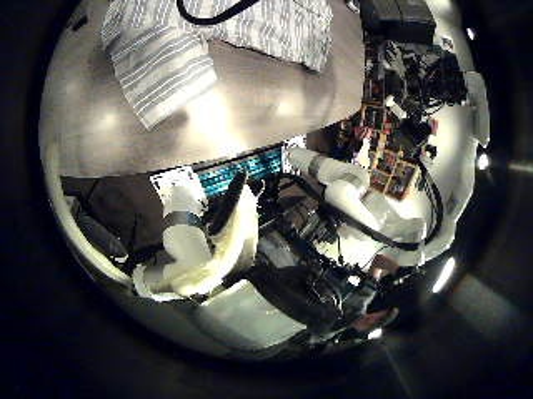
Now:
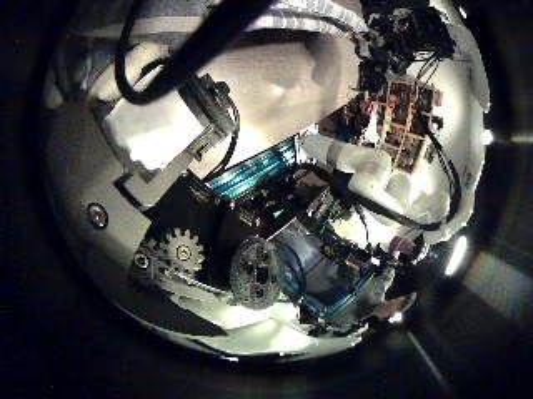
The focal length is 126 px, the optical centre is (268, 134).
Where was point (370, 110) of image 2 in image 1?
[364, 135]
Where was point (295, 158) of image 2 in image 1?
[281, 167]
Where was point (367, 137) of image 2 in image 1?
[358, 161]
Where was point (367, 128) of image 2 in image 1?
[359, 152]
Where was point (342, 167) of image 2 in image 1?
[321, 178]
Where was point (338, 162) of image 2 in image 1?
[318, 173]
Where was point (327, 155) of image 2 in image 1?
[309, 166]
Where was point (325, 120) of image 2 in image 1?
[318, 140]
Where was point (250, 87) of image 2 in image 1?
[245, 94]
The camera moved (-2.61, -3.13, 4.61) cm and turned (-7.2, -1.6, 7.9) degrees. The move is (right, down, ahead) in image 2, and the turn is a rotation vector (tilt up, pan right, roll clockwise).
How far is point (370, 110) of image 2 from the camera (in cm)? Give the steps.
Same point in image 1: (364, 135)
Lens distortion: too large to triangulate
Depth by eye ≈ 131.6 cm
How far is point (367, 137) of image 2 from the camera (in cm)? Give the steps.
Same point in image 1: (358, 161)
Lens distortion: too large to triangulate
Depth by eye ≈ 127.3 cm
